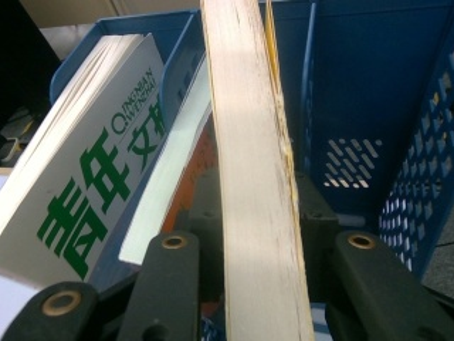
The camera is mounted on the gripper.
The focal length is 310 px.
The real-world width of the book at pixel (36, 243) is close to 80 millimeters.
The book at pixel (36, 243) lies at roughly 170 millimeters from the camera.
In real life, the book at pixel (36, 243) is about 188 millimeters long.
